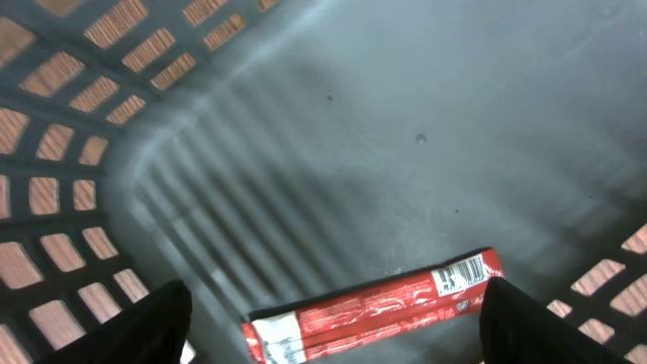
Q: How far off is pixel (23, 17) from whoever took this picture?
A: About 11.4 cm.
Q: In this photo, does pixel (465, 340) lie less than 10 cm from the point the shot was taken from? Return a boolean.
A: False
Q: At what distance from the camera does pixel (432, 43) appear?
A: About 20.9 cm.
